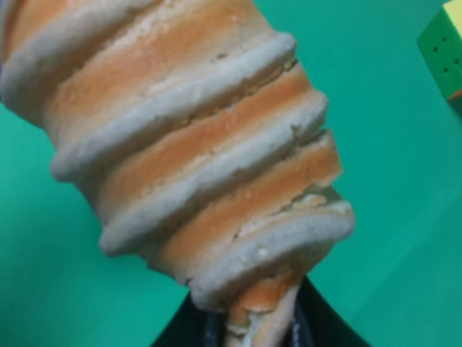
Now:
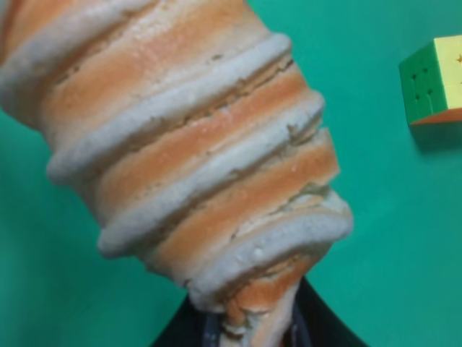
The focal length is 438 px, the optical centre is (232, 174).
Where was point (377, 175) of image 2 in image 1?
[426, 163]
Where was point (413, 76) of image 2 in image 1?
[435, 49]
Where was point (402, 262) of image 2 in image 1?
out of view
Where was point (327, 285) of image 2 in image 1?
[406, 297]
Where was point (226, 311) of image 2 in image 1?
moved
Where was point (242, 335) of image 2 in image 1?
moved
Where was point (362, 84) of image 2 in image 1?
[381, 73]
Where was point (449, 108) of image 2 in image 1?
out of view
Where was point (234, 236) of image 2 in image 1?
moved
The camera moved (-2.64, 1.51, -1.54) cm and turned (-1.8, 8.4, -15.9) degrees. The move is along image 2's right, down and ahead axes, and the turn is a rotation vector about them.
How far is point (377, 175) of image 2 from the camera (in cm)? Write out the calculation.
Same point in image 1: (426, 163)
Lens distortion: small
With the camera's turn undone = (426, 163) rotated by (1.8, -8.4, 15.9) degrees = (352, 193)
Shift in x = 352 − 377 = -25 px
Pixels from centre = 352 − 232 = 120 px
Depth = (focal length × move right − pixels from centre × move ahead) ÷ shift = (438 × (-2.64) − 120 × (-1.54)) ÷ (-25) = (-1156.32 − (-184.8)) ÷ (-25) = -971.52 ÷ (-25) = 38.9 cm
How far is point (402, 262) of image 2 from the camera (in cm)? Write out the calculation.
Same point in image 1: out of view, so can't triangulate
Depth by eye ≈ 38.1 cm
